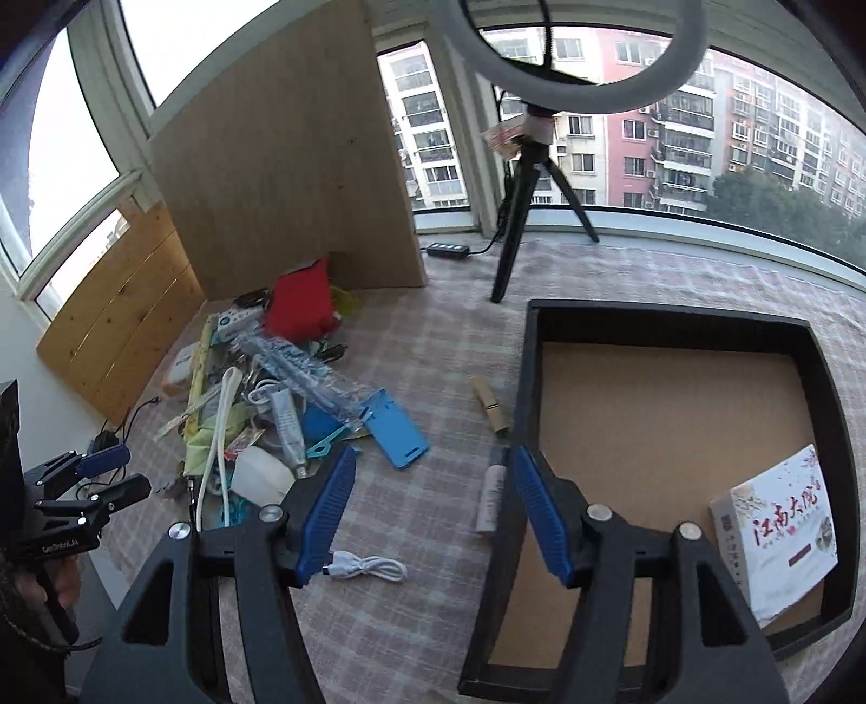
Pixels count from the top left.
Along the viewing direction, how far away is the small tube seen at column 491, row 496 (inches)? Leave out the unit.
9.1

